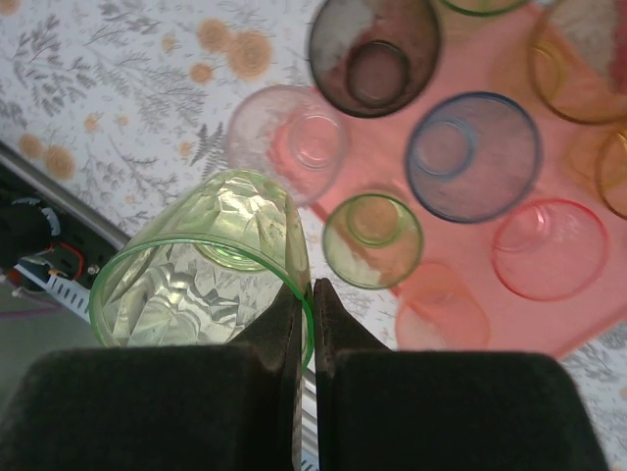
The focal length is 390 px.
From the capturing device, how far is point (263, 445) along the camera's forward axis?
5.0 cm

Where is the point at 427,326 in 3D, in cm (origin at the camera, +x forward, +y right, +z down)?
(43.0, 12.5, 10.3)

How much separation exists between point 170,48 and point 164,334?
13.73 inches

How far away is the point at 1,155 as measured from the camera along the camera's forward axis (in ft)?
1.531

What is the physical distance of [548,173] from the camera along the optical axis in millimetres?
364

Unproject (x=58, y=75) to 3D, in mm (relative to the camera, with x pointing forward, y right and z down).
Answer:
(426, -287, -177)

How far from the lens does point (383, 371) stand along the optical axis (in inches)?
1.33

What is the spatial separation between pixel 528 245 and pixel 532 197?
0.049 m

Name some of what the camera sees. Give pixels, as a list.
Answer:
- green glass (197, 285)

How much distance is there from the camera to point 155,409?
3.2cm

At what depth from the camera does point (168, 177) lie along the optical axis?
436 mm

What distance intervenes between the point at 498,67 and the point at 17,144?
0.539m

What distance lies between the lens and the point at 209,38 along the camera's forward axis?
38.8 centimetres

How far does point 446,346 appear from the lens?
43.0 centimetres

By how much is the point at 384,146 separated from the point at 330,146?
0.054 meters

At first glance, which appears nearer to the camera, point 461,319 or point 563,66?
point 563,66

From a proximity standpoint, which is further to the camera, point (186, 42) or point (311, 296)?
point (186, 42)

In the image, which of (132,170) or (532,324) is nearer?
(532,324)
